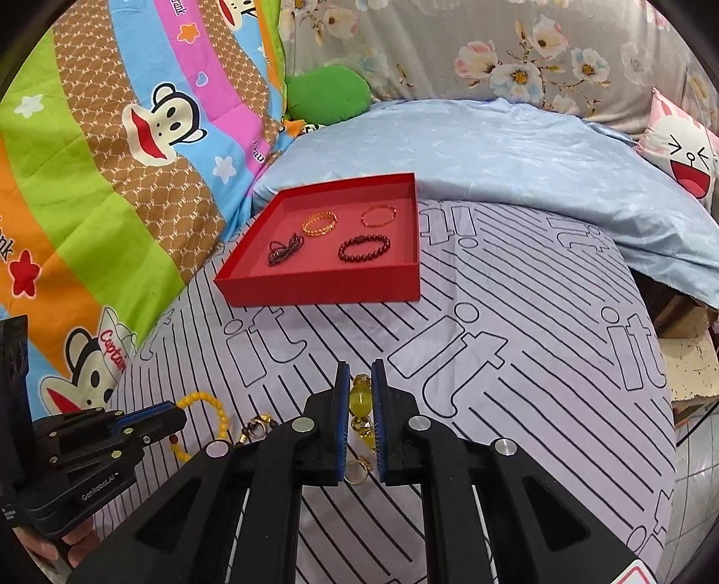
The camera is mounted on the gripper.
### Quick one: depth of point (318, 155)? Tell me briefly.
The range from the camera to point (318, 155) is 59.5 centimetres.

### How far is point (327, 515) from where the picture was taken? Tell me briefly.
In camera coordinates, point (327, 515) has a depth of 16.2 centimetres.

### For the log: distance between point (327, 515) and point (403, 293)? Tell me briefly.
Going straight from point (327, 515) to point (403, 293) covers 21.6 centimetres.

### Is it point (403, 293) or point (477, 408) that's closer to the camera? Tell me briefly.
For point (403, 293) versus point (477, 408), closer to the camera is point (477, 408).

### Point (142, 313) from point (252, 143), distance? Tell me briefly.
The real-world distance between point (142, 313) and point (252, 143) is approximately 44.8 centimetres.

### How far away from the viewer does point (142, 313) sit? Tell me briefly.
The camera sees point (142, 313) at a depth of 34.4 centimetres.

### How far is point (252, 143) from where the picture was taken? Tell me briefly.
The distance from the camera to point (252, 143) is 54.0 centimetres.

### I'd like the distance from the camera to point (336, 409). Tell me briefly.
From the lens, point (336, 409) is about 8.8 centimetres away.

